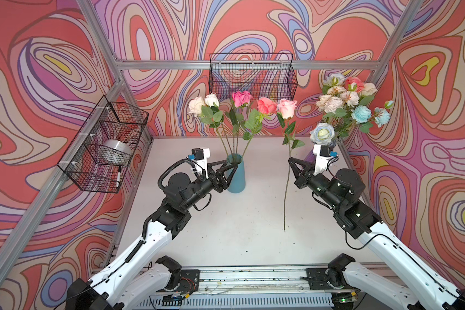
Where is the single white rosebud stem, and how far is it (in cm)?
(213, 114), 76.1 cm
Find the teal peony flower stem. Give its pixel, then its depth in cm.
(362, 114), 79.6 cm
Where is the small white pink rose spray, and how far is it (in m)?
(206, 107), 0.752 m
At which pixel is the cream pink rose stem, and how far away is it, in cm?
(365, 93), 83.3 cm
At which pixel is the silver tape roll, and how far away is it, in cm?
(122, 152), 71.6 cm
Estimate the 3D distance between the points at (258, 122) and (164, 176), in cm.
39.6
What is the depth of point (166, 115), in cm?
115.6
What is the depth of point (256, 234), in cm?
86.5
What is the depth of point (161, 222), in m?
0.527
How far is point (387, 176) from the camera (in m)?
0.898
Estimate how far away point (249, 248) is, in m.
0.842
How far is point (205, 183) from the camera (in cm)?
60.9
